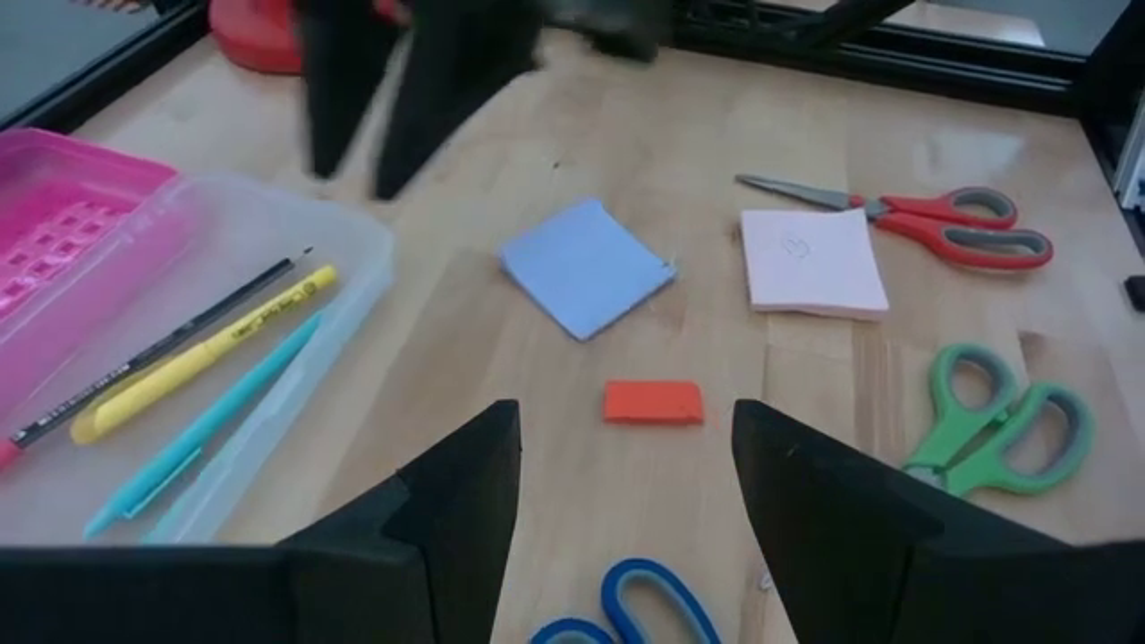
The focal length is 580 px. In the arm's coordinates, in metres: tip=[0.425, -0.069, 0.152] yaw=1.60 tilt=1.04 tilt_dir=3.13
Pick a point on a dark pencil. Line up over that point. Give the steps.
Dark pencil: at (65, 410)
Spot straight below the gripper: (576, 623)
Gap right in the image: about -0.235 m
Gap up in the image: about 0.083 m
Image right, in the arm's axes = (cos(yaw), sin(yaw)) = (cos(1.60), sin(1.60)) = (-0.029, 1.000)
Image up, in the arm's axes = (-sin(yaw), cos(yaw)) = (-1.000, -0.029)
Move = gap right * image right + gap up * image up = -0.235 * (-0.029, 1.000) + 0.083 * (-1.000, -0.029) = (-0.076, -0.237) m
New position = tip + move = (0.425, -0.069) + (-0.076, -0.237) = (0.349, -0.306) m
Distance to move = sqrt((-0.076)^2 + (-0.237)^2) = 0.249 m
Lined up to begin with (within 0.02 m)? 0.249 >= 0.02, so no
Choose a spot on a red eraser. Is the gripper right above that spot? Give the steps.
Red eraser: at (641, 401)
Spot straight below the gripper: (576, 623)
Gap right in the image: about 0.032 m
Gap up in the image: about 0.098 m
Image right, in the arm's axes = (cos(yaw), sin(yaw)) = (cos(1.60), sin(1.60)) = (-0.029, 1.000)
Image up, in the arm's axes = (-sin(yaw), cos(yaw)) = (-1.000, -0.029)
Move = gap right * image right + gap up * image up = 0.032 * (-0.029, 1.000) + 0.098 * (-1.000, -0.029) = (-0.099, 0.029) m
New position = tip + move = (0.425, -0.069) + (-0.099, 0.029) = (0.326, -0.040) m
Distance to move = sqrt((-0.099)^2 + 0.029^2) = 0.103 m
Lined up (within 0.02 m)? 0.103 >= 0.02, so no
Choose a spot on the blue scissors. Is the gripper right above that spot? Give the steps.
Blue scissors: at (666, 580)
Spot straight below the gripper: (576, 623)
Gap right in the image: about 0.036 m
Gap up in the image: about 0.014 m
Image right, in the arm's axes = (cos(yaw), sin(yaw)) = (cos(1.60), sin(1.60)) = (-0.029, 1.000)
Image up, in the arm's axes = (-sin(yaw), cos(yaw)) = (-1.000, -0.029)
Move = gap right * image right + gap up * image up = 0.036 * (-0.029, 1.000) + 0.014 * (-1.000, -0.029) = (-0.015, 0.036) m
New position = tip + move = (0.425, -0.069) + (-0.015, 0.036) = (0.410, -0.033) m
Distance to move = sqrt((-0.015)^2 + 0.036^2) = 0.039 m
Lined up (within 0.02 m)? 0.039 >= 0.02, so no
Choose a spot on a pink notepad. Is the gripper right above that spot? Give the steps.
Pink notepad: at (809, 253)
Spot straight below the gripper: (576, 623)
Gap right in the image: about 0.138 m
Gap up in the image: about 0.196 m
Image right, in the arm's axes = (cos(yaw), sin(yaw)) = (cos(1.60), sin(1.60)) = (-0.029, 1.000)
Image up, in the arm's axes = (-sin(yaw), cos(yaw)) = (-1.000, -0.029)
Move = gap right * image right + gap up * image up = 0.138 * (-0.029, 1.000) + 0.196 * (-1.000, -0.029) = (-0.200, 0.132) m
New position = tip + move = (0.425, -0.069) + (-0.200, 0.132) = (0.225, 0.063) m
Distance to move = sqrt((-0.200)^2 + 0.132^2) = 0.240 m
Lined up (within 0.02 m)? 0.240 >= 0.02, so no
